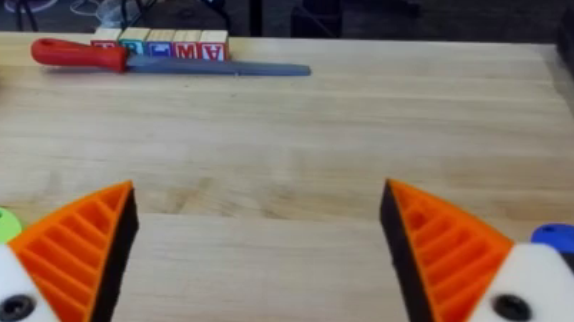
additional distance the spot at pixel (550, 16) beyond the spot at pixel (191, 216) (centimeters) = 255.4
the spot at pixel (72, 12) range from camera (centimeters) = 274.9
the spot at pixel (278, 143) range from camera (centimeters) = 48.1
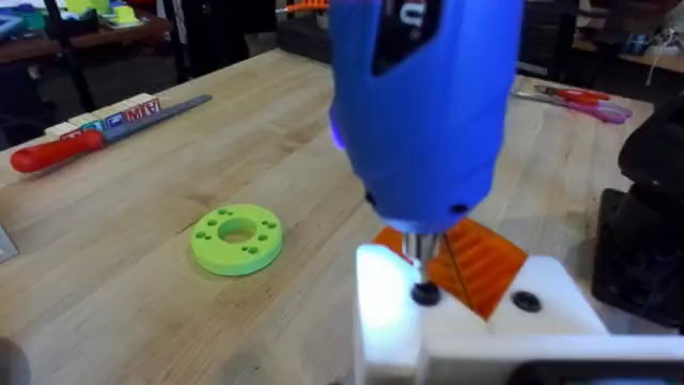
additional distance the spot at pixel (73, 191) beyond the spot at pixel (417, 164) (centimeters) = 33.7
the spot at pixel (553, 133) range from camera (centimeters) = 63.4
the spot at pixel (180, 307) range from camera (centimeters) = 33.6
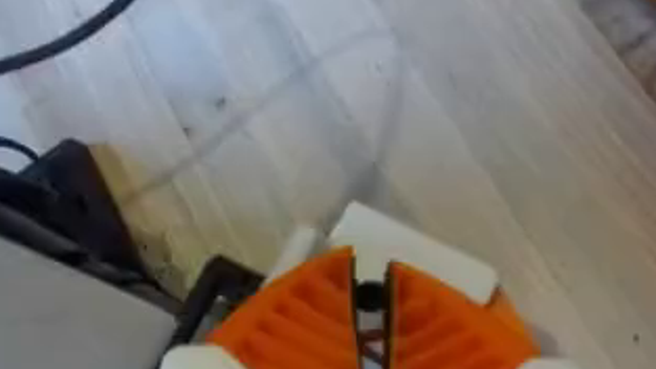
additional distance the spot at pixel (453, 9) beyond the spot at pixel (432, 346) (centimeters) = 27.2
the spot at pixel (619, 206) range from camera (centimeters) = 38.3
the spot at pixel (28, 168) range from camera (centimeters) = 48.7
